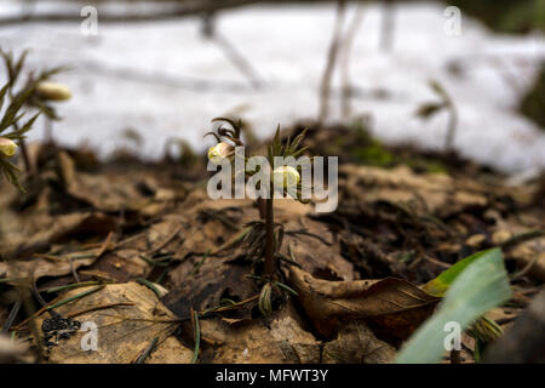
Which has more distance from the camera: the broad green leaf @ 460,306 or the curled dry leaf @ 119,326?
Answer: The curled dry leaf
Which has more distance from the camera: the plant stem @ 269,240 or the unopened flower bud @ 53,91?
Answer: The unopened flower bud
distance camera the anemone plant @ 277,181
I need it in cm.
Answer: About 25.7 centimeters
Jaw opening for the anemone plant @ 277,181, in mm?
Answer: About 38 millimeters
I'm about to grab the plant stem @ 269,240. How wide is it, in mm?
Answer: About 4 millimeters
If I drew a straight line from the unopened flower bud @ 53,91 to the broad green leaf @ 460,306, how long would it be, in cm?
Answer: About 24.8 centimeters
